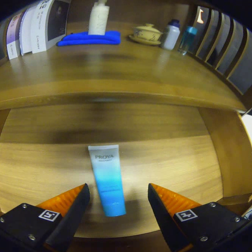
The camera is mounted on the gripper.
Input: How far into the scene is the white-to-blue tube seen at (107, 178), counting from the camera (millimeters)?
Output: Approximately 149 mm
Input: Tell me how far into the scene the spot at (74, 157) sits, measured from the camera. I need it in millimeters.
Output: Approximately 177 mm
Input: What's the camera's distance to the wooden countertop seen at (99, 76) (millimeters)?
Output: Approximately 121 mm
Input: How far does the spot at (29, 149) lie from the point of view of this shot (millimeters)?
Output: Approximately 162 mm
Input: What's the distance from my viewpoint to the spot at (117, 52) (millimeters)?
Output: Approximately 179 mm
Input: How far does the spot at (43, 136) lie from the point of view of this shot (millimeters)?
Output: Approximately 181 mm
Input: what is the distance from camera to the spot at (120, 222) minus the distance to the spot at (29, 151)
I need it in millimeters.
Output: Approximately -29 mm
